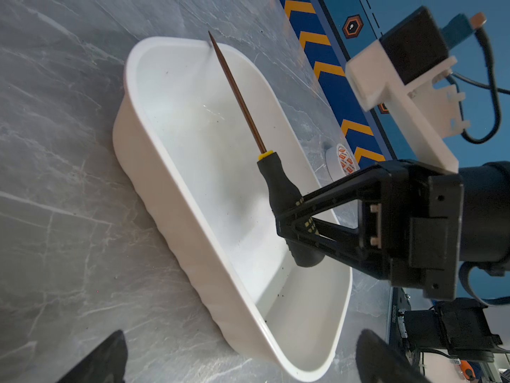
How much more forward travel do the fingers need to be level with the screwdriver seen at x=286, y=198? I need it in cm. 11.3 cm more.
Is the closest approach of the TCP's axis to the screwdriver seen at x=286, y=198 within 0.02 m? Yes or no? no
